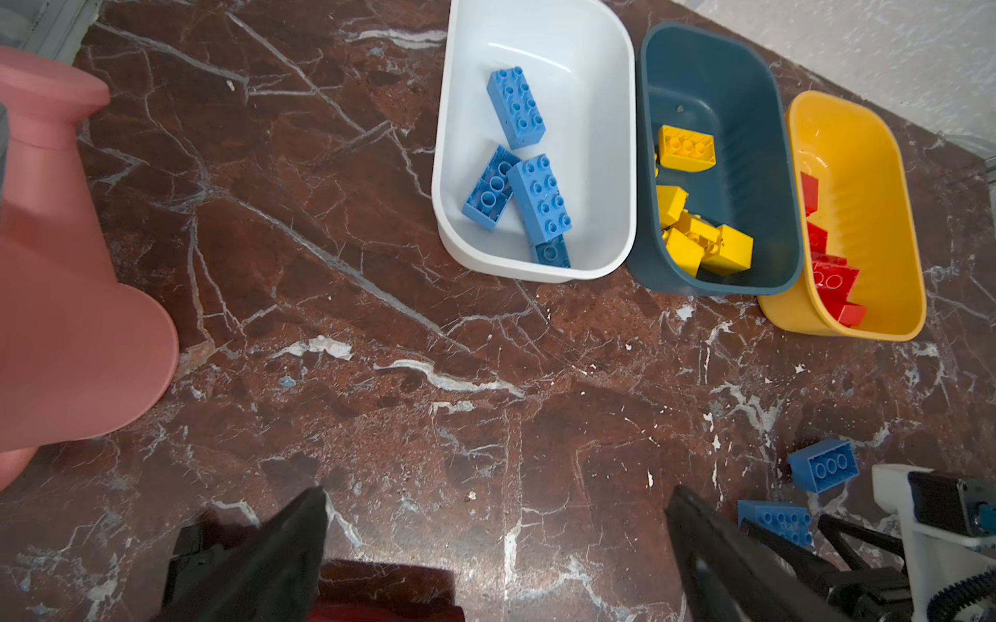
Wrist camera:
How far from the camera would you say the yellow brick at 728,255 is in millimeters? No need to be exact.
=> Approximately 344 millimetres
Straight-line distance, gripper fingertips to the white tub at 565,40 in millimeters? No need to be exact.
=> Approximately 389 millimetres
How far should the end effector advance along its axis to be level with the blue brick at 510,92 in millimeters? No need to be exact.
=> Approximately 311 millimetres
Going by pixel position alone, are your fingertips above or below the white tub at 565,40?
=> Below
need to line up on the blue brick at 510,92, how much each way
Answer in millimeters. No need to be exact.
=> Right 18 millimetres, then up 111 millimetres
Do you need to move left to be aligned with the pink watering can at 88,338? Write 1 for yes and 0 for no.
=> 1
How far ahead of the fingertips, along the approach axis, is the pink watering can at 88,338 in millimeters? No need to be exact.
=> Approximately 106 millimetres
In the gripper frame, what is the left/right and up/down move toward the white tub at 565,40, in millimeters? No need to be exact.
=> Right 73 millimetres, then up 155 millimetres
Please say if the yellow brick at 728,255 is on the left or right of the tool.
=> Right
